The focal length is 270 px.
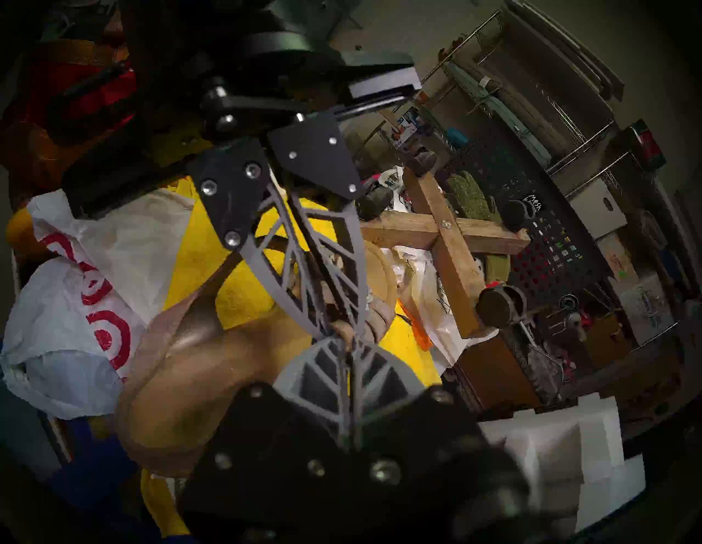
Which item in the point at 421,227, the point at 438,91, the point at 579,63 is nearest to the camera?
the point at 421,227

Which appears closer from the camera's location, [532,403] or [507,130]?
[507,130]

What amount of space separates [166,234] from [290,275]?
0.504ft

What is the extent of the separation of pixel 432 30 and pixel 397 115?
3.548 ft

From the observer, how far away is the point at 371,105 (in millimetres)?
111

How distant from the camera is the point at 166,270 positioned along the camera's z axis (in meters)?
0.187

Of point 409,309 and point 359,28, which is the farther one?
point 359,28

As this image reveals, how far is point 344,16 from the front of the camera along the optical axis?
2.730 meters

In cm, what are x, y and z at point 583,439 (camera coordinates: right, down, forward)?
(73.6, 54.4, 63.9)

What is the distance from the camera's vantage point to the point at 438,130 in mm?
2155

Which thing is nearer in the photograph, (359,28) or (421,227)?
(421,227)

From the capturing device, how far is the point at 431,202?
426mm

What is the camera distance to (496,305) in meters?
0.278

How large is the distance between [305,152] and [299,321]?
0.065 meters

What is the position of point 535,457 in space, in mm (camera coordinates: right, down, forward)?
(653, 670, 762)

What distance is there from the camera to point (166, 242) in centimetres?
19.6

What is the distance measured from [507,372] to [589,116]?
183.2cm

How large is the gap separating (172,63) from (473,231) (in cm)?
42.1

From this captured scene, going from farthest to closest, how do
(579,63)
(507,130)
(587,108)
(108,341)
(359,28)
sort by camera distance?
(359,28) → (587,108) → (579,63) → (507,130) → (108,341)

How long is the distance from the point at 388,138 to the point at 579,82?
5.149 feet

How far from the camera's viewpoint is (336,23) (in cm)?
278.9

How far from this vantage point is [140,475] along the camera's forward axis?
12.3 centimetres

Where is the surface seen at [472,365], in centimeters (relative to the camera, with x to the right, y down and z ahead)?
(84.0, 67.2, 170.7)
